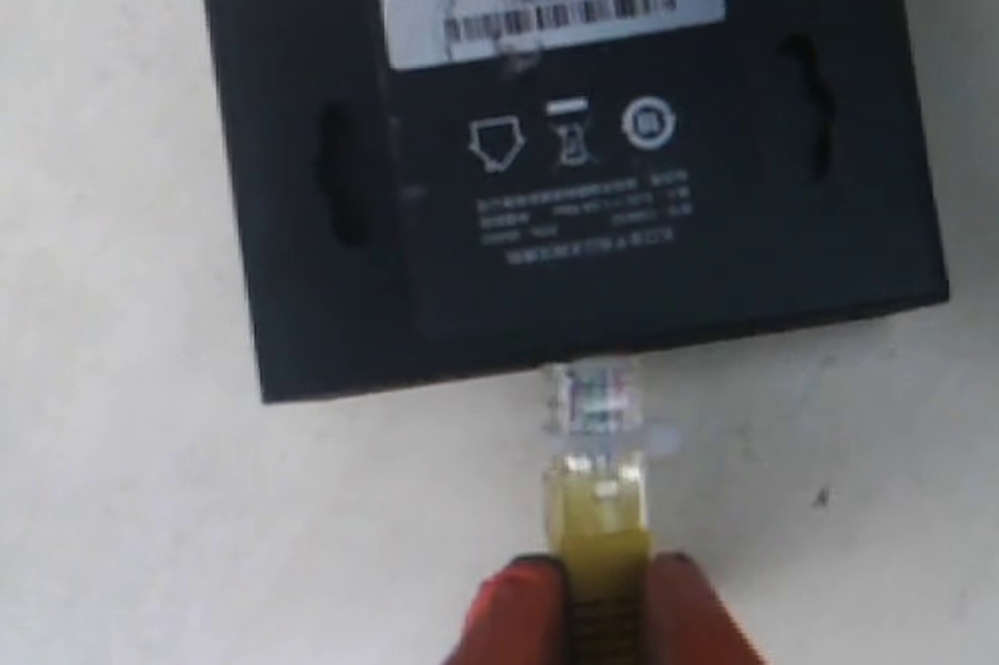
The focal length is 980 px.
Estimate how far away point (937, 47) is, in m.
0.136
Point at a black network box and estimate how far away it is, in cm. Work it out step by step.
Location: (519, 149)
Edge pixels: (235, 188), (916, 87)
Size in pixels = √((916 - 235)² + (188 - 87)²) = 688 px
Physical size ≈ 7.5 cm
Depth = focal length · physical size / size in pixels = 980 · 7.5 / 688 = 10.7 cm
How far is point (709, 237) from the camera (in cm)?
10.7
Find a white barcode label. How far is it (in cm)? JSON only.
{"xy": [593, 3], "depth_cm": 10.6}
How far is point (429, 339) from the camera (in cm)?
10.7
